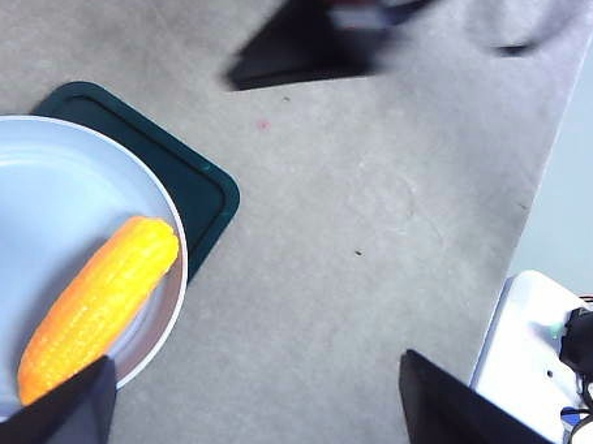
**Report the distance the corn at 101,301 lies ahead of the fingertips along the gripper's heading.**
Approximately 8.7 inches.

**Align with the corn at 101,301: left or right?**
Left.

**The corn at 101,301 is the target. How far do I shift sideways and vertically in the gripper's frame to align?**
Left: 3.9 inches, down: 3.9 inches.

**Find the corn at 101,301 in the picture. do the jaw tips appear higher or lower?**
Lower.

